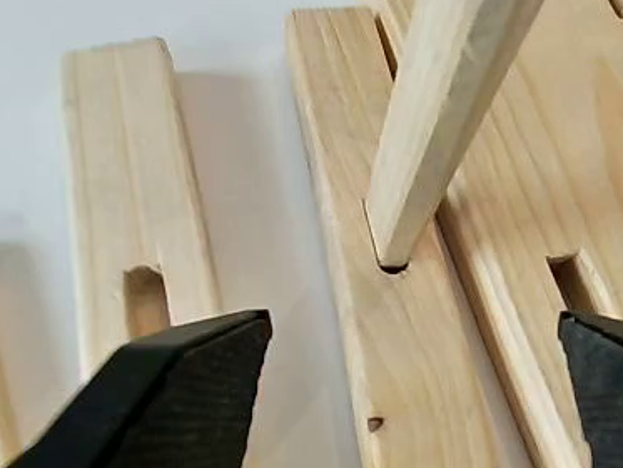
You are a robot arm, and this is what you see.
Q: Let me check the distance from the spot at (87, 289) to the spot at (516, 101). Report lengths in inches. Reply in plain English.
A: The straight-line distance between the spot at (87, 289) and the spot at (516, 101) is 6.2 in.
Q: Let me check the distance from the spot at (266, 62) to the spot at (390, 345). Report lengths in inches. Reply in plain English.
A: The straight-line distance between the spot at (266, 62) and the spot at (390, 345) is 5.4 in.
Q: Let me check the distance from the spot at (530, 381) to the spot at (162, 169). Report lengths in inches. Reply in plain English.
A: The straight-line distance between the spot at (530, 381) and the spot at (162, 169) is 5.2 in.
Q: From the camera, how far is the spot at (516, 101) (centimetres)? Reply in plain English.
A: The camera is separated from the spot at (516, 101) by 18.7 cm.
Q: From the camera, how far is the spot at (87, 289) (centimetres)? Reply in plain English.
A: The spot at (87, 289) sits 15.5 cm from the camera.
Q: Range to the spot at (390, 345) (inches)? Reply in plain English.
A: The range from the camera to the spot at (390, 345) is 5.5 in.
